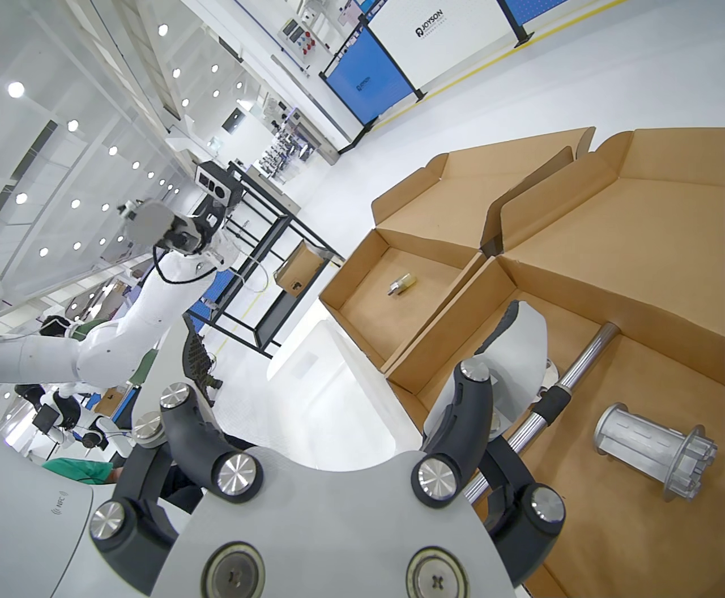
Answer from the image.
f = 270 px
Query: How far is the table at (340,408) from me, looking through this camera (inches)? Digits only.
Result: 18.8
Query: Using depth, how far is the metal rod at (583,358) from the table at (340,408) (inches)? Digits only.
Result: 14.5
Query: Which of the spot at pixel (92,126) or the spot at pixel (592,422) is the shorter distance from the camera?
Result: spot at pixel (592,422)
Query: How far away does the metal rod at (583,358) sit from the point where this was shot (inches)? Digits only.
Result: 9.7
